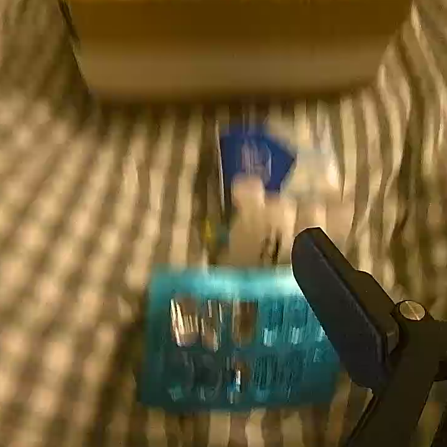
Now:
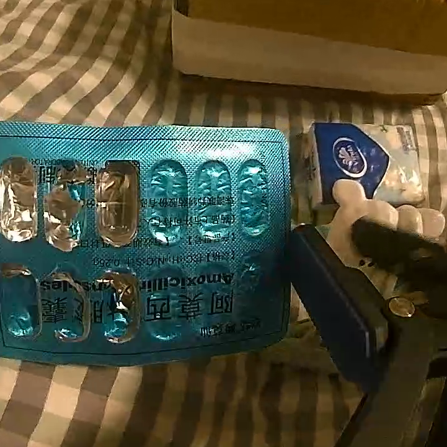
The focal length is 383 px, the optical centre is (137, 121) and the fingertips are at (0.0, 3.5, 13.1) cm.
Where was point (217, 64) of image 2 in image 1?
[126, 88]
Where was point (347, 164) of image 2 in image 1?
[251, 168]
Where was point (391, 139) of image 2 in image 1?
[301, 138]
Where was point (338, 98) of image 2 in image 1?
[256, 99]
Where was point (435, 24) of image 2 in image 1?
[332, 17]
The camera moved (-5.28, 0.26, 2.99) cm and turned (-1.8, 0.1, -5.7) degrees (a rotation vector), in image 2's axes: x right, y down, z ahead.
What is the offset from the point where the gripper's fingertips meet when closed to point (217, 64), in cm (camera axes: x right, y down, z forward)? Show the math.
Same point in image 1: (126, 88)
Lens distortion: small
Corrected for the turn = (126, 88) rotated by (1.8, -0.1, 5.7) degrees = (129, 75)
Parallax in x = 129 − 217 = -88 px
Pixels from centre = 129 − 137 = -8 px
Depth = (focal length × move right − pixels from centre × move ahead) / parallax = (383 × (-5.28) − (-8) × 2.99) / (-88) = (-2022.24 − (-23.92)) / (-88) = -1998.32 / (-88) = 22.7 cm
Right of the camera ≈ 4.9 cm
Down from the camera ≈ -3.5 cm
Offset = (right, down, depth) − fingertips = (4.9, -3.5, 22.7) − (0.0, 3.5, 13.1) = (4.9, -7.0, 9.6) cm
Between the fingers? no
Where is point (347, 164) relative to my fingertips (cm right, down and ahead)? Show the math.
Same point in image 1: (251, 168)
Lens distortion: too large to triangulate
Depth ≈ 19.1 cm
Right of the camera ≈ 11.8 cm
Down from the camera ≈ 2.4 cm
Offset = (right, down, depth) − fingertips = (11.8, 2.4, 19.1) − (0.0, 3.5, 13.1) = (11.8, -1.1, 6.0) cm
Between the fingers? no
